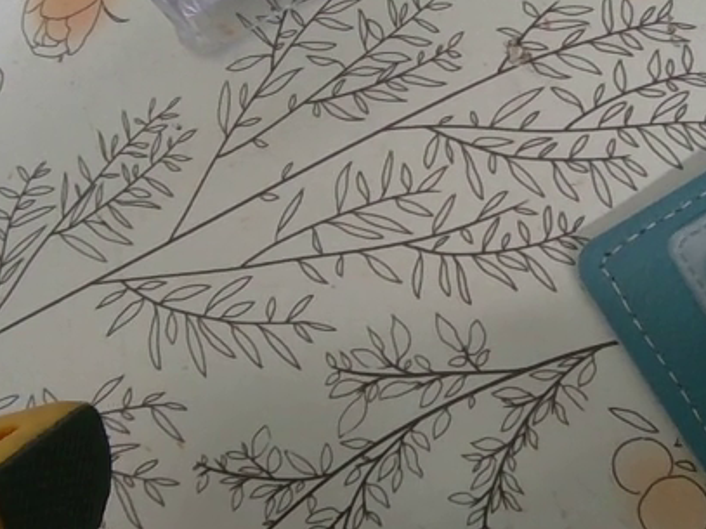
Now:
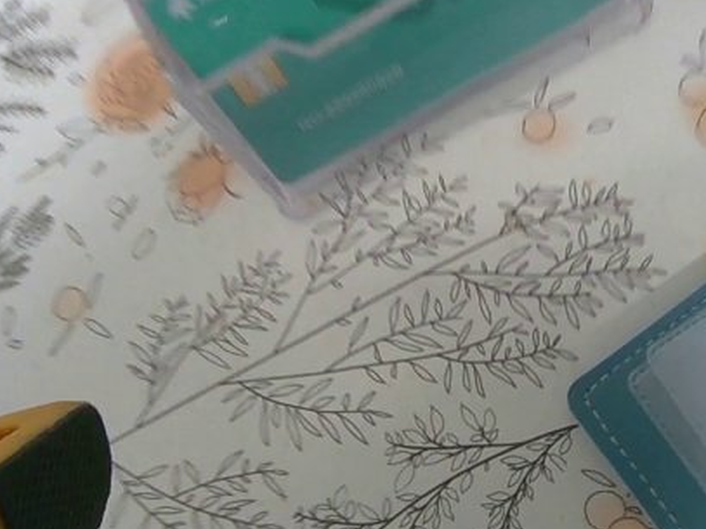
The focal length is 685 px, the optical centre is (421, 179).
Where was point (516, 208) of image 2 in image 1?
[523, 35]
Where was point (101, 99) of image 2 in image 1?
out of view
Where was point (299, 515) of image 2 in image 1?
[202, 467]
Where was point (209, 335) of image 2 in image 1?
[78, 216]
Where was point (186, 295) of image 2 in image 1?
[47, 160]
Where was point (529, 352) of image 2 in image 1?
[538, 241]
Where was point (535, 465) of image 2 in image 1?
[541, 401]
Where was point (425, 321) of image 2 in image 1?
[387, 196]
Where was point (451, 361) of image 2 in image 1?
[423, 252]
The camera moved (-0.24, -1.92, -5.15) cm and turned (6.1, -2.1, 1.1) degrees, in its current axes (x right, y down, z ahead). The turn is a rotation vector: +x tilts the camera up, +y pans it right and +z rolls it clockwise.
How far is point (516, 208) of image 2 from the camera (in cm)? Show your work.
Match in image 1: (523, 35)
Lens distortion: small
Without the rotation = (523, 35) rotated by (-6.1, 2.1, -1.1) degrees = (545, 107)
Disparity in y = 107 − 208 = -101 px
Pixels from centre = 107 − 179 = -72 px
Depth = (focal length × move down − pixels from centre × move ahead) / disparity = (685 × (-1.92) − (-72) × (-5.15)) / (-101) = (-1315.2 − 370.8) / (-101) = -1686 / (-101) = 16.7 cm
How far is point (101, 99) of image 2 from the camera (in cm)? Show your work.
Match in image 1: out of view, so can't triangulate
Depth by eye ≈ 19.7 cm
